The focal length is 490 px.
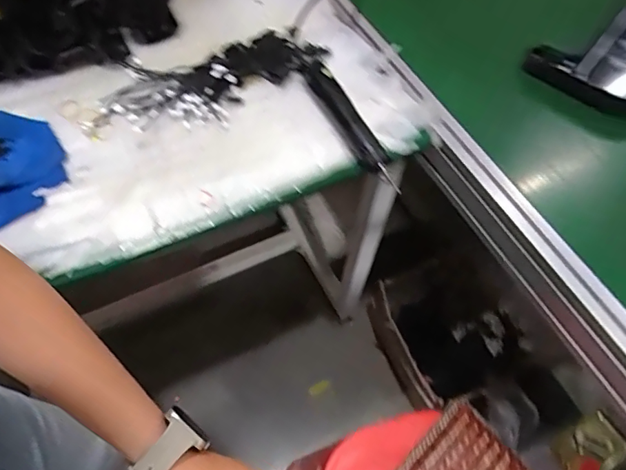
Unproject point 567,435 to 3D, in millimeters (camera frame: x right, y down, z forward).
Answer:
(525, 414, 1010)

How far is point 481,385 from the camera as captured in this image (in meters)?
1.143

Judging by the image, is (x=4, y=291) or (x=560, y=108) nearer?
(x=4, y=291)

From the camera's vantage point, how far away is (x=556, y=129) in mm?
836

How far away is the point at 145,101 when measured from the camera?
2.252 ft

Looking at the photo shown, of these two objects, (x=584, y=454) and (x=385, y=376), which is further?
(x=385, y=376)

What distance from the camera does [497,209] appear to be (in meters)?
0.665

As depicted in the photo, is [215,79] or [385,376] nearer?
[215,79]

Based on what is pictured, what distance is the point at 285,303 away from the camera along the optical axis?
138.8 centimetres

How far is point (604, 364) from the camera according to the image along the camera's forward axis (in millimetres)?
591

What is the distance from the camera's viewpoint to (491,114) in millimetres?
941

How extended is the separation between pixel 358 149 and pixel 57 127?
0.403 metres

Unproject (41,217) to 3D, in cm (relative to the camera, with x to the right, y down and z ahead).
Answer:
(-32.3, -2.1, 58.6)

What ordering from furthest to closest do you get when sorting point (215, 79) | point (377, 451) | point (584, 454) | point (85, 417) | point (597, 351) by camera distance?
point (584, 454) → point (377, 451) → point (215, 79) → point (597, 351) → point (85, 417)

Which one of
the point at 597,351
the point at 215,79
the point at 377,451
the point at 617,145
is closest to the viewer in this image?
the point at 597,351

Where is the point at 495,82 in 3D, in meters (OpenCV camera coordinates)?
(0.319, -0.267, 0.864)

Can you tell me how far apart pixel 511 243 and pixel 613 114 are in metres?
0.277

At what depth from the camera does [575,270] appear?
614mm

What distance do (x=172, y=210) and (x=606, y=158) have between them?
810mm

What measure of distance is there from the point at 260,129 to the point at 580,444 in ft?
2.942

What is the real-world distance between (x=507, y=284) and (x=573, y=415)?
1.062 ft

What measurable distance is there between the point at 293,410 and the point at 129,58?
3.225 feet

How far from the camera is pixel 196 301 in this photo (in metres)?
1.387
